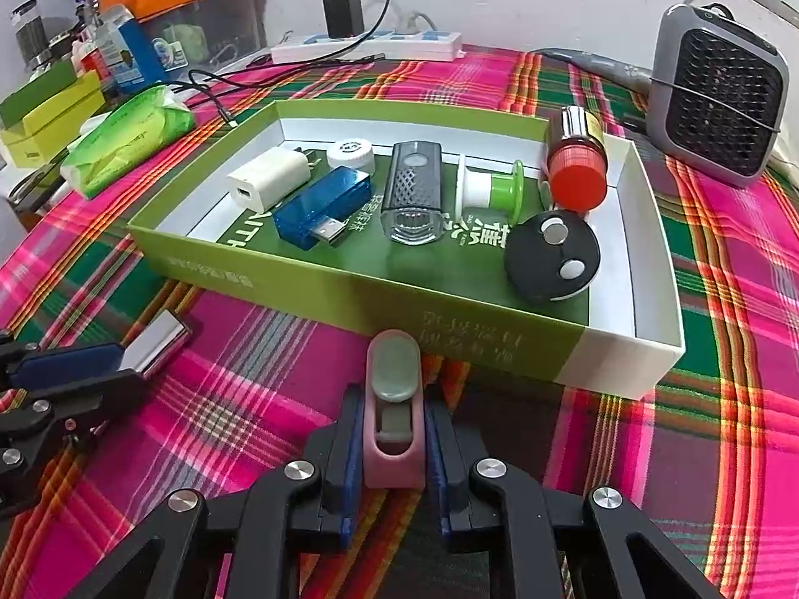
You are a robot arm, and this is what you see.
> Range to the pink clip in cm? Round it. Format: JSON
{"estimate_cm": 11}
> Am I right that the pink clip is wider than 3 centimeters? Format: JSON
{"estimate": false}
